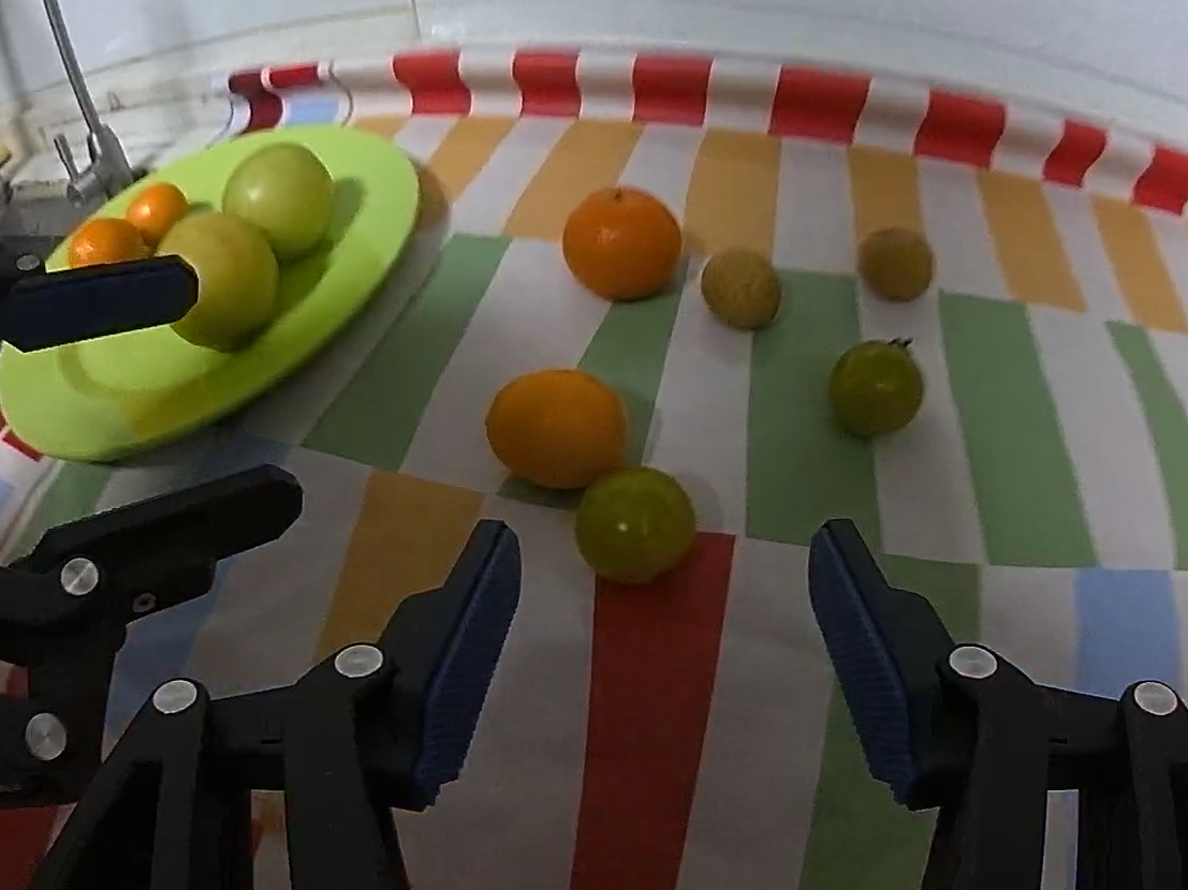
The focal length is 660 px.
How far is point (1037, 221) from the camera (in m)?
0.28
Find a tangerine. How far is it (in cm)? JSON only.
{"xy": [619, 243], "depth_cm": 21.8}
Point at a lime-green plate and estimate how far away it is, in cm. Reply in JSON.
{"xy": [364, 177], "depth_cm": 27.1}
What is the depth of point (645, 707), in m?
0.14
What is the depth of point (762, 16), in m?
0.30
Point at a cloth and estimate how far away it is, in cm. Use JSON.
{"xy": [1009, 432], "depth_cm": 19.2}
